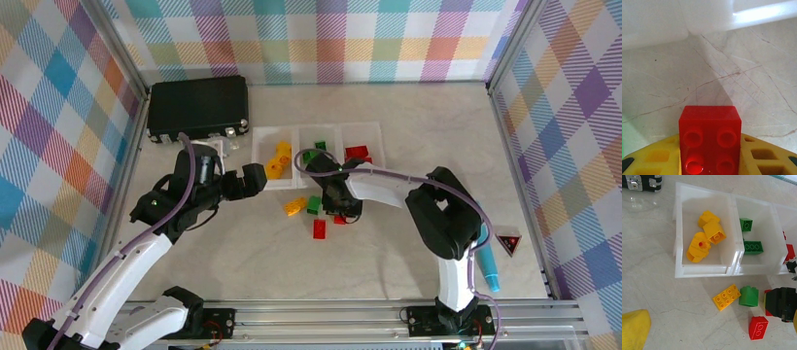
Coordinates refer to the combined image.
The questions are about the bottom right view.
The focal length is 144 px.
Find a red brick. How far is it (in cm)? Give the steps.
Pixel: (758, 327)
Endpoints: (753, 339), (761, 316)
Span in pixels = sqrt((761 - 753)^2 + (339 - 316)^2) = 24 px
True span: about 5.4 cm
Depth = focal length * true span / span in pixels = 144 * 5.4 / 24 = 32.4 cm
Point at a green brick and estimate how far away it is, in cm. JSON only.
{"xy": [748, 296], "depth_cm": 31.6}
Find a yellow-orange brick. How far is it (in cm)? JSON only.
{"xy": [726, 297], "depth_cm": 31.8}
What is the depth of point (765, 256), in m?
0.380
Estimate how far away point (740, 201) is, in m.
0.337
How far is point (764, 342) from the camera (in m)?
0.331
